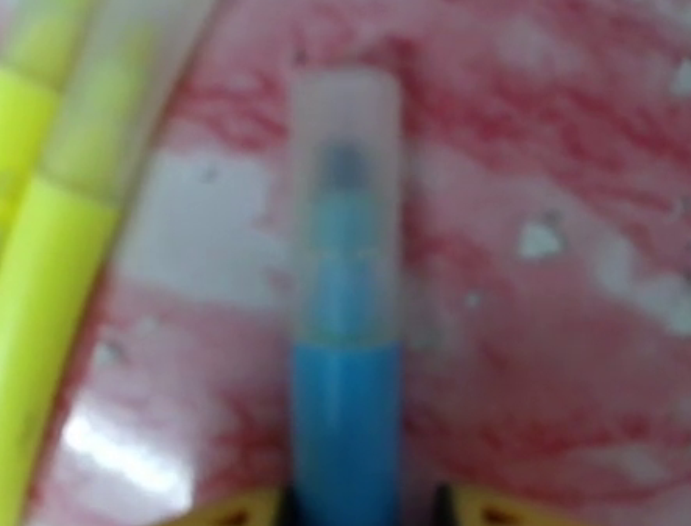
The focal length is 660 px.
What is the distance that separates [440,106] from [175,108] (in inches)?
1.58

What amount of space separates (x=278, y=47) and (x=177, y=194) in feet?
0.088

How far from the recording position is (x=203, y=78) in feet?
0.311

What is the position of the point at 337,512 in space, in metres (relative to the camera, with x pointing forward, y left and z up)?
(0.084, 0.001, -0.034)

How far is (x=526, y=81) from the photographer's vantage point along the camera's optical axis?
3.61 inches

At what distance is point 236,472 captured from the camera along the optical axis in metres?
0.099

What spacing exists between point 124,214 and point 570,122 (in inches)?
2.73

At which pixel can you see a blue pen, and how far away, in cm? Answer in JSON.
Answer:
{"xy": [343, 370], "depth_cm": 8.4}

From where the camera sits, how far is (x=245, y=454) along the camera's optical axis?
0.098 meters

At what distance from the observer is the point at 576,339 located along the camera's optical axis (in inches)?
3.70

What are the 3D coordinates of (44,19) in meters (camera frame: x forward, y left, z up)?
(0.085, 0.046, 0.036)

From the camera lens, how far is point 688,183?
9.1cm

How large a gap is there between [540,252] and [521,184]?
1.0cm

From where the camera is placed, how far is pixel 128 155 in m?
0.088

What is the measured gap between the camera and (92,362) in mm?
99
